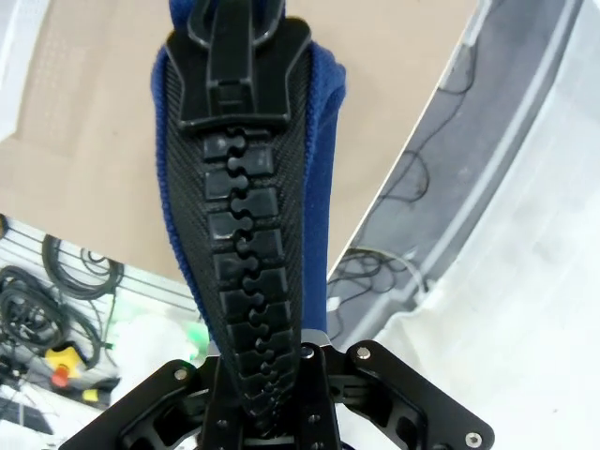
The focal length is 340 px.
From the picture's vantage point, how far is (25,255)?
17.76 inches

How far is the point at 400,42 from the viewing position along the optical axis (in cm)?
30.9

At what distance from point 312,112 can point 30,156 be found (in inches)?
16.59

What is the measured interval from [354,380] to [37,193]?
42.8cm

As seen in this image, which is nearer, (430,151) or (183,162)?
(183,162)

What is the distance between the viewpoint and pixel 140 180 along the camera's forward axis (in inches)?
13.98

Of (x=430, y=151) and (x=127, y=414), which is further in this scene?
(x=430, y=151)

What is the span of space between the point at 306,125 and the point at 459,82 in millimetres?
1313

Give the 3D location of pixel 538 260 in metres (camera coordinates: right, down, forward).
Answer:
(0.890, 0.091, 1.022)

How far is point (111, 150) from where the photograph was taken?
0.338 metres

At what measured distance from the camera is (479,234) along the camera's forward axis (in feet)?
4.335

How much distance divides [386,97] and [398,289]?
1.266 m

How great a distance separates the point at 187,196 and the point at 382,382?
7.6 centimetres

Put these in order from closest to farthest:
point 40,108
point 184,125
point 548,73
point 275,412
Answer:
point 184,125 → point 275,412 → point 40,108 → point 548,73

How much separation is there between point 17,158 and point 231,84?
43.4 centimetres

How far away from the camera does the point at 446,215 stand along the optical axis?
52.16 inches

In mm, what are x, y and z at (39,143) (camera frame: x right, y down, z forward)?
(-311, -112, 326)

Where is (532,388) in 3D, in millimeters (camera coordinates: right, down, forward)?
(850, 549, 922)

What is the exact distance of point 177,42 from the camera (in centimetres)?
6.9

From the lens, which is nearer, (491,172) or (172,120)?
(172,120)

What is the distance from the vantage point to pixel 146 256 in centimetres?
38.7

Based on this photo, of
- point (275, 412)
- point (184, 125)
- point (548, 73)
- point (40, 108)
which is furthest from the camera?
point (548, 73)

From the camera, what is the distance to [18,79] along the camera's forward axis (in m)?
0.290
